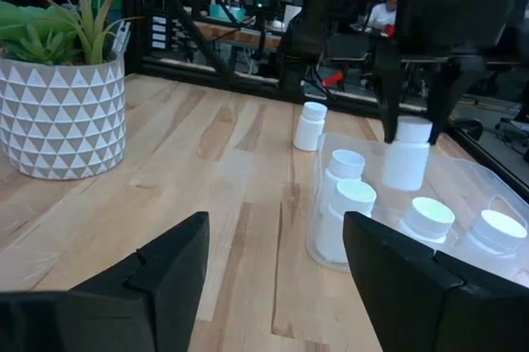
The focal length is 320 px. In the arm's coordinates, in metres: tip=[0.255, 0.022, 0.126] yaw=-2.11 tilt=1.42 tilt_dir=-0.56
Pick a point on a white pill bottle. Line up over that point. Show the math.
White pill bottle: pixel (406, 154)
Going straight down, the gripper lands: below the image
Offset right in the image ~ 0.145 m
Offset up in the image ~ 0.193 m
Image right, in the arm's axes = (cos(yaw), sin(yaw)) = (cos(-2.11), sin(-2.11)) = (-0.513, -0.858)
Image up, in the arm's axes = (-sin(yaw), cos(yaw)) = (0.858, -0.513)
Move = offset right * image right + offset up * image up = 0.145 * (-0.513, -0.858) + 0.193 * (0.858, -0.513) = (0.091, -0.223) m
Goal = tip + move = (0.255, 0.022) + (0.091, -0.223) = (0.346, -0.201) m
Length of the move = sqrt(0.091**2 + (-0.223)**2) = 0.241 m
Lined up already (within 0.02 m)? 0.241 >= 0.02, so no
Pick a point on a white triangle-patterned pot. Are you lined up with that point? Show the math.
White triangle-patterned pot: pixel (56, 109)
Going straight down, the gripper lands: below the image
Offset right in the image ~ -0.197 m
Offset up in the image ~ 0.210 m
Image right, in the arm's axes = (cos(yaw), sin(yaw)) = (cos(-2.11), sin(-2.11)) = (-0.513, -0.858)
Image up, in the arm's axes = (-sin(yaw), cos(yaw)) = (0.858, -0.513)
Move = offset right * image right + offset up * image up = -0.197 * (-0.513, -0.858) + 0.210 * (0.858, -0.513) = (0.281, 0.061) m
Goal = tip + move = (0.255, 0.022) + (0.281, 0.061) = (0.536, 0.083) m
Length of the move = sqrt(0.281**2 + 0.061**2) = 0.288 m
Lined up (within 0.02 m)? 0.288 >= 0.02, so no
